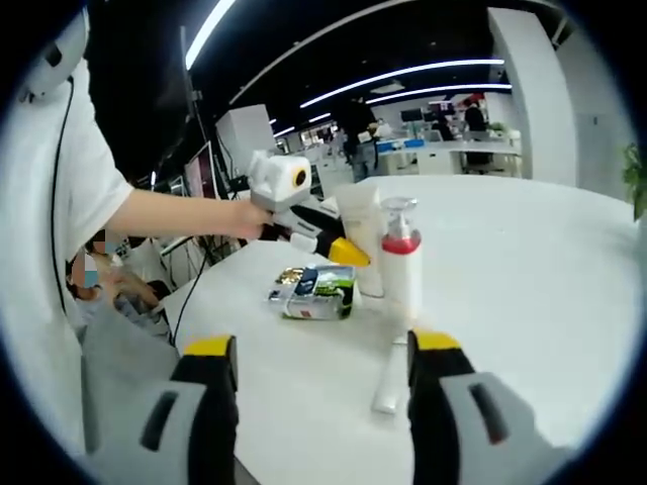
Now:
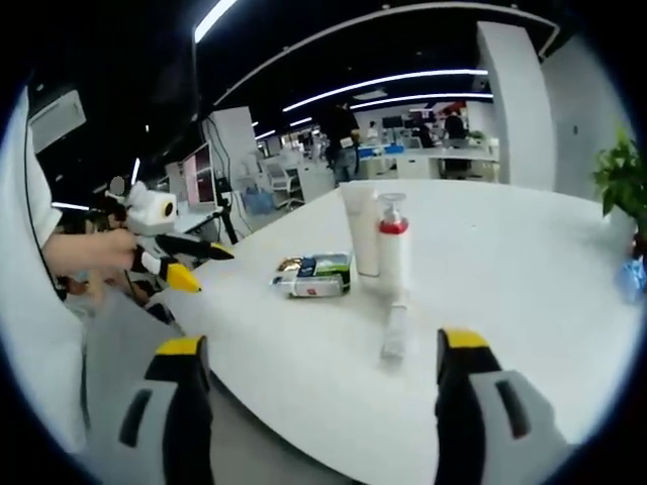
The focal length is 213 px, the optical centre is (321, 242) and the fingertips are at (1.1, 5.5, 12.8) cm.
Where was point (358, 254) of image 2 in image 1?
[360, 269]
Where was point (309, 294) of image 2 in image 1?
[304, 316]
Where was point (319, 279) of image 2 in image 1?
[316, 299]
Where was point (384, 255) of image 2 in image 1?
[389, 274]
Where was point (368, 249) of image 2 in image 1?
[372, 264]
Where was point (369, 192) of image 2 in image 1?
[370, 197]
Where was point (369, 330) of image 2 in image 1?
[369, 366]
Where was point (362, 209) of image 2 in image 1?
[363, 218]
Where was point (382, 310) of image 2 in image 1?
[385, 341]
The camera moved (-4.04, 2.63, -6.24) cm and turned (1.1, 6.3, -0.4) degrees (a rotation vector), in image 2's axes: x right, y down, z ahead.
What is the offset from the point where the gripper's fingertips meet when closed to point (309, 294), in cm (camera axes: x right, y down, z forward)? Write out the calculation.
Match in image 1: (304, 316)
Lens distortion: small
Corrected for the turn = (304, 316) rotated by (-1.1, -6.3, 0.4) degrees = (279, 322)
Parallax in x = 279 - 309 = -30 px
Pixels from centre = 279 - 321 = -42 px
Depth = (focal length × move right - pixels from centre × move ahead) / parallax = (213 × (-4.04) - (-42) × (-6.24)) / (-30) = (-860.52 - 262.08) / (-30) = -1122.6 / (-30) = 37.4 cm
Right of the camera ≈ -2.1 cm
Down from the camera ≈ 9.4 cm
Offset = (right, down, depth) - fingertips = (-2.1, 9.4, 37.4) - (1.1, 5.5, 12.8) = (-3.2, 3.9, 24.6) cm
Between the fingers? no
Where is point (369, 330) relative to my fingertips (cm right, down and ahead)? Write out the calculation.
Match in image 1: (369, 366)
Lens distortion: too large to triangulate
Depth by eye ≈ 27.9 cm
Right of the camera ≈ 6.8 cm
Down from the camera ≈ 12.7 cm
Offset = (right, down, depth) - fingertips = (6.8, 12.7, 27.9) - (1.1, 5.5, 12.8) = (5.7, 7.2, 15.1) cm
Between the fingers? no
